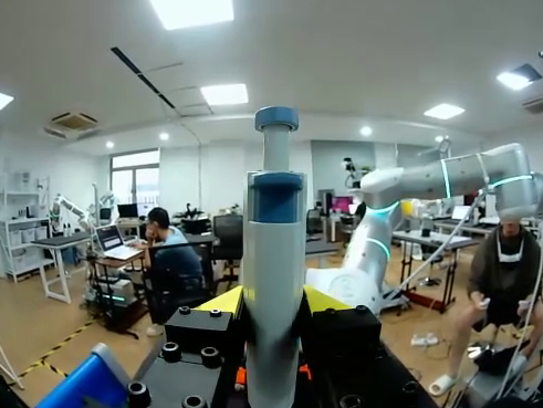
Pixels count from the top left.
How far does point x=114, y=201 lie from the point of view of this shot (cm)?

290.8 centimetres or so.

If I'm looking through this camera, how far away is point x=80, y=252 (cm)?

Around 340.7 centimetres.

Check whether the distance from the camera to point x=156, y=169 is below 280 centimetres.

nope

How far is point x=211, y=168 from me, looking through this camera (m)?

The camera is 5.230 metres from point x=211, y=168.

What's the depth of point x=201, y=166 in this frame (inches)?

Depth: 209.4 inches.

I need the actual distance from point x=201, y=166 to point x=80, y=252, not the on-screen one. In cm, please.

My estimate is 340.2 centimetres.

